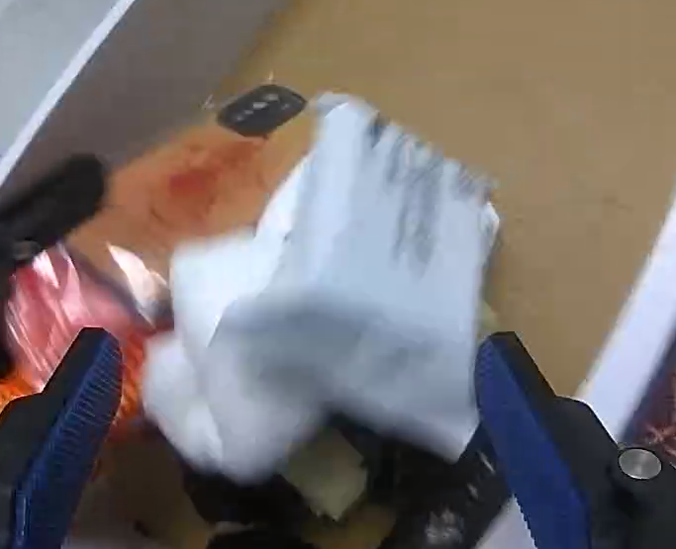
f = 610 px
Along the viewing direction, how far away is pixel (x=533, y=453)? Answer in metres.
Its depth is about 0.089 m.

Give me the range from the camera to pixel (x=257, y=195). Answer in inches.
Roughly 10.4 in.

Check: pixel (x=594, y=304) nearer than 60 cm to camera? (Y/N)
Y

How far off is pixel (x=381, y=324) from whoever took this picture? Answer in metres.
0.176 m, roughly.

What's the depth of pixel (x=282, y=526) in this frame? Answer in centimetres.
Estimated at 25.3 cm.

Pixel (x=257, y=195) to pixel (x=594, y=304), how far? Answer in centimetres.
Around 15.4 cm.

